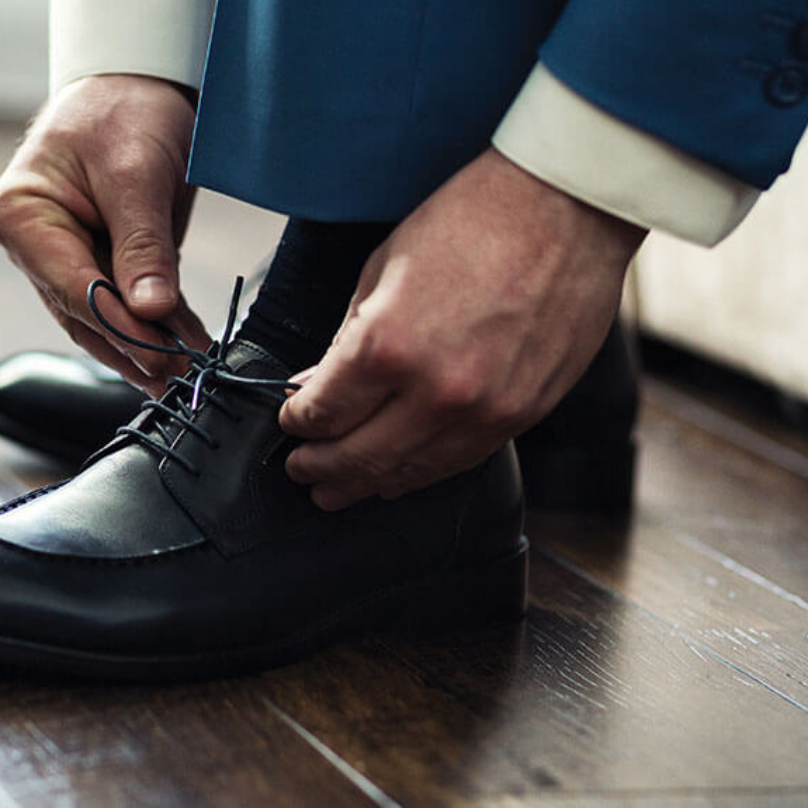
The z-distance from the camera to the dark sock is 112.3 centimetres.
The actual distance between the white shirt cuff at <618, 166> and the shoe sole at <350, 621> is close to 24.0 centimetres.
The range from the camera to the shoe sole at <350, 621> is 111.4 centimetres.
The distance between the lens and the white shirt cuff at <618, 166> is 100.3 centimetres.
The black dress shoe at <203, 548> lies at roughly 107.7 centimetres from the camera.
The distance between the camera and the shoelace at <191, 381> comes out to 111.7 centimetres.
